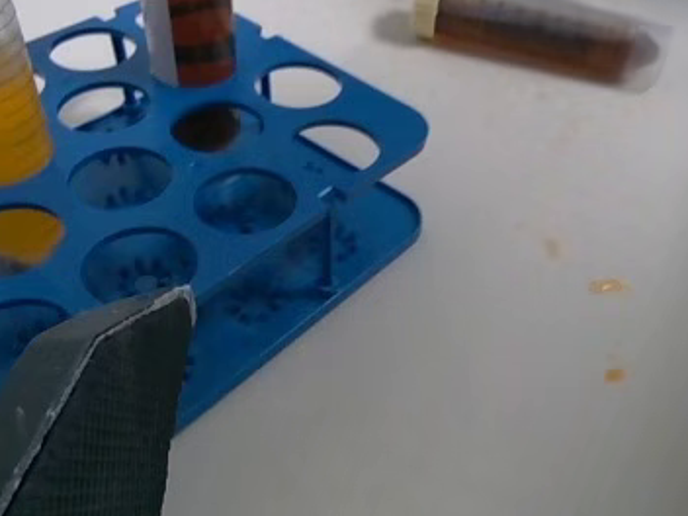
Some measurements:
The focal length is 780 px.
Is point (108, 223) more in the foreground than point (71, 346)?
No
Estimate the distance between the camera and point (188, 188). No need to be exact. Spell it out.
Two hundred thirteen millimetres
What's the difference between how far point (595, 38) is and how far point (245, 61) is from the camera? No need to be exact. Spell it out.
Seventy-three millimetres
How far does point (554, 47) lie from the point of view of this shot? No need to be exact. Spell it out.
Three hundred forty-three millimetres
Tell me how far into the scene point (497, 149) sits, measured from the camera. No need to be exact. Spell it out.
Three hundred three millimetres
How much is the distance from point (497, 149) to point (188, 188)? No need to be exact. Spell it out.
One hundred thirty-nine millimetres
